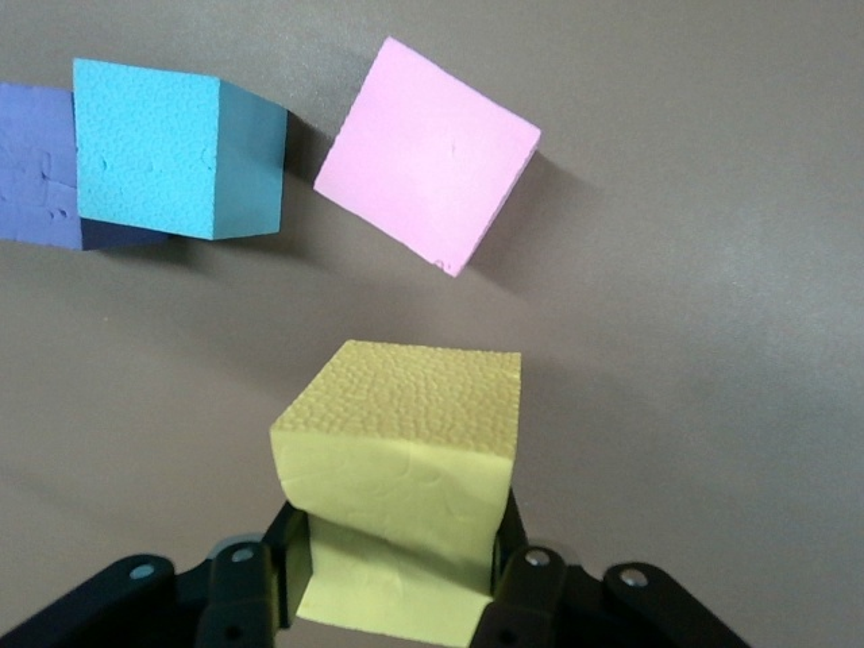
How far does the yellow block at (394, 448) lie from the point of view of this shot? 123 millimeters
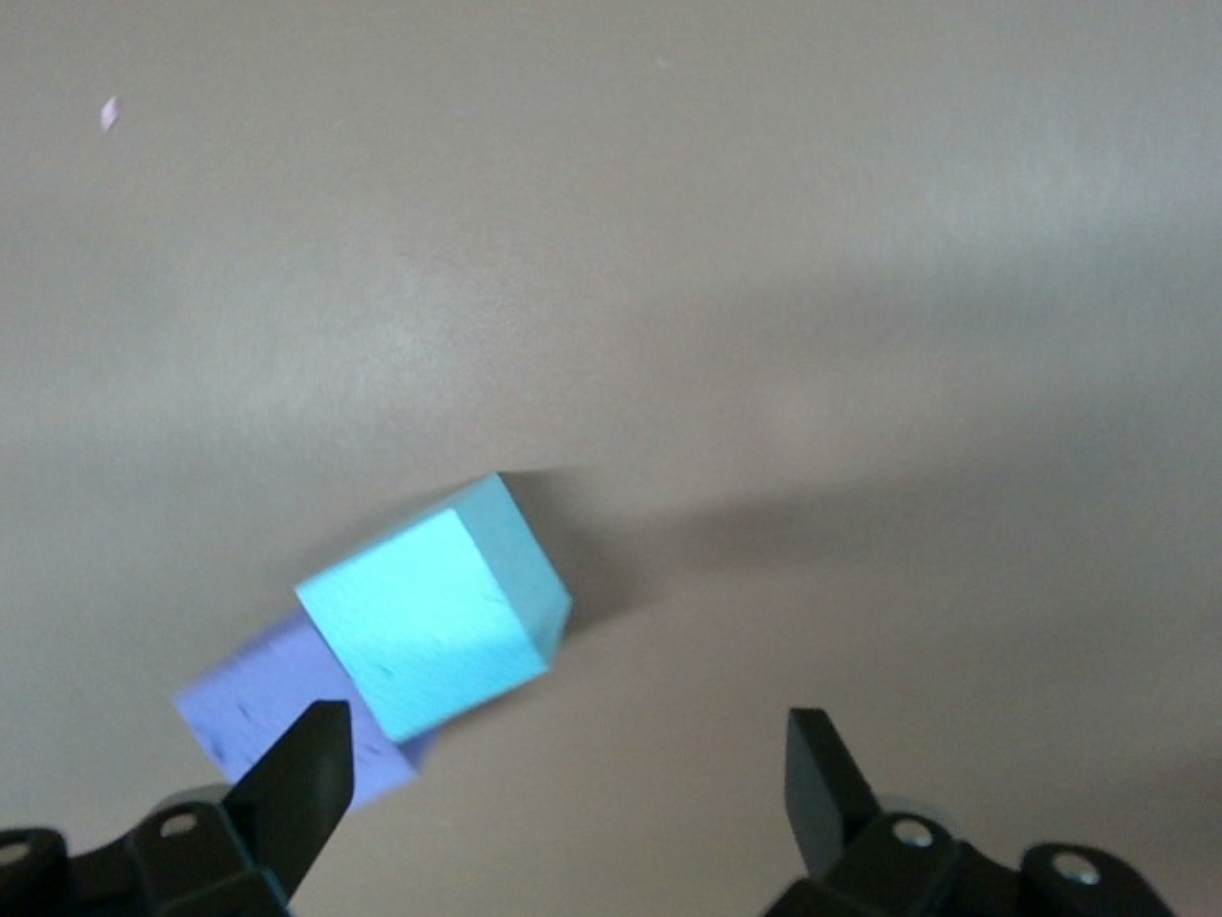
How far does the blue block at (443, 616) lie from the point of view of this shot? 230 millimeters
